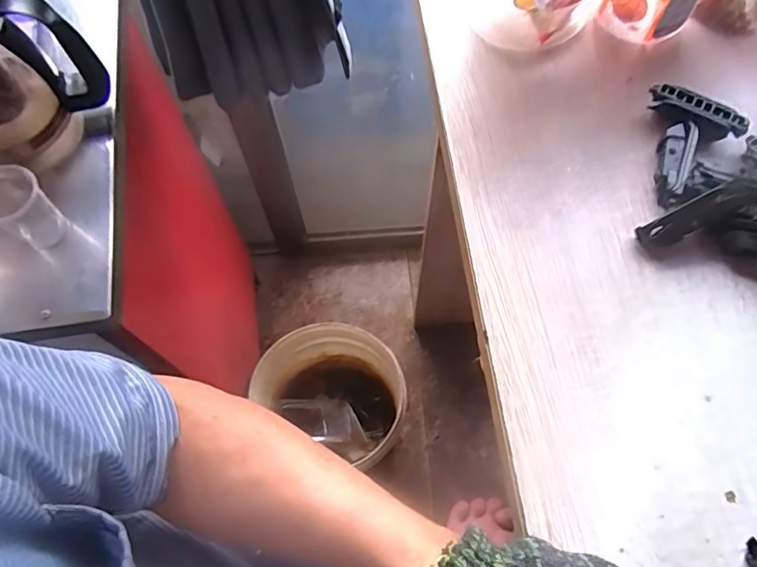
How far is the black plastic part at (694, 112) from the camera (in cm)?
42.8
